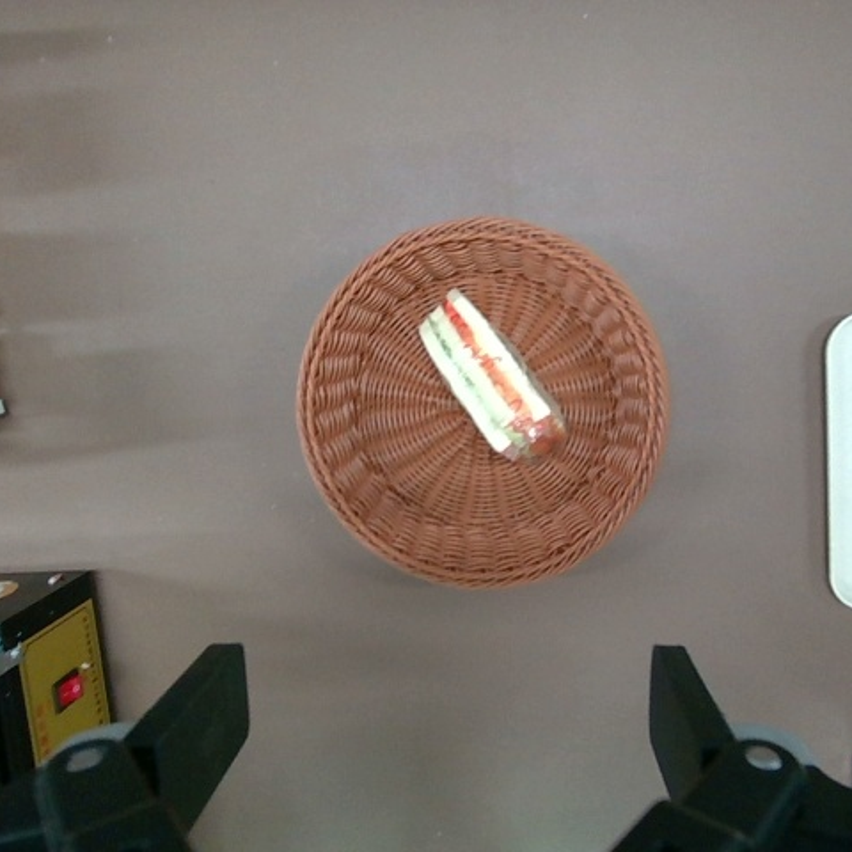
Operator: Find the true width of the basket. (in centimeters)
Robot: 29.2 cm
